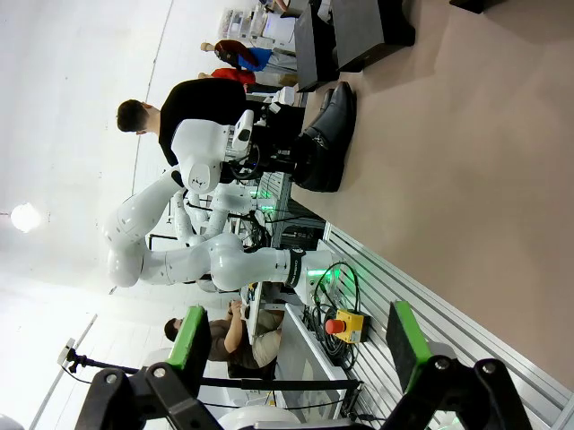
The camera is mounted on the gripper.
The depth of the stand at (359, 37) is 0.545 metres.
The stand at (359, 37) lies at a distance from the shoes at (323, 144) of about 0.254 metres.
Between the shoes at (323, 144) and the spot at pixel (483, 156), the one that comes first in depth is the spot at pixel (483, 156).
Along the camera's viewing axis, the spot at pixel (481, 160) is 0.328 metres out.
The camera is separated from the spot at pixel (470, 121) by 0.347 metres.
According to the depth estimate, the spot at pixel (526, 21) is 0.240 metres from the camera.
